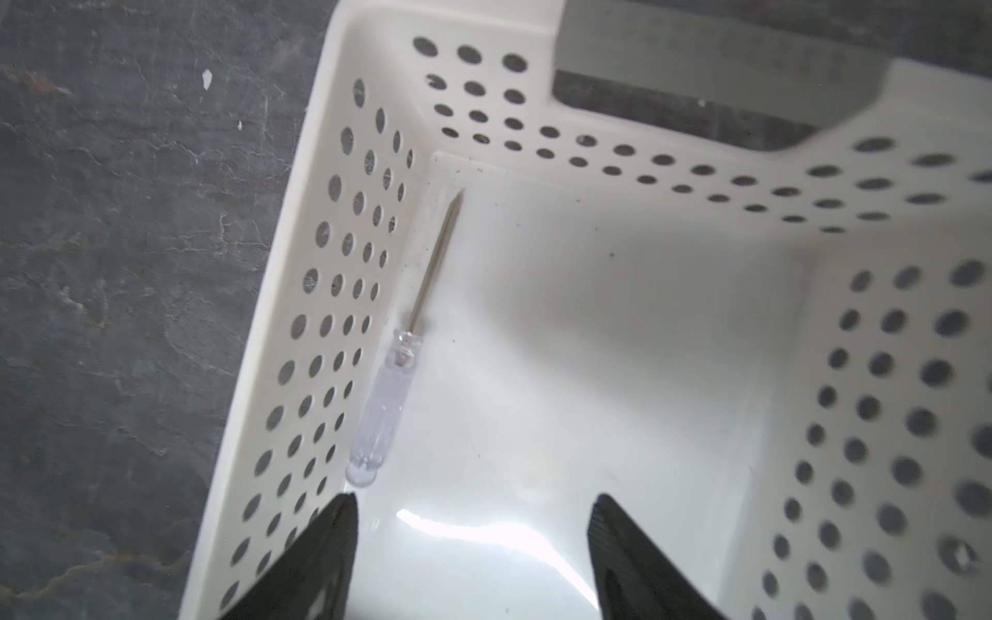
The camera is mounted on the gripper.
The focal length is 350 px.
<question>The white perforated bin seen at (589, 322) is the target. How far do I shift sideways and vertically to align, in cm? Return JSON. Count right and down as positive.</question>
<answer>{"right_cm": 4.9, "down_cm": -0.8}</answer>
<question>Distance from the end of the fingers to the screwdriver seen at (391, 387), please. Measure in cm. Return JSON.</question>
<answer>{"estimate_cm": 9.8}</answer>
<question>What is the projected distance from the fingertips to the white perforated bin seen at (589, 322) along the approach direction, in cm? Return JSON.</question>
<answer>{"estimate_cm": 8.5}</answer>
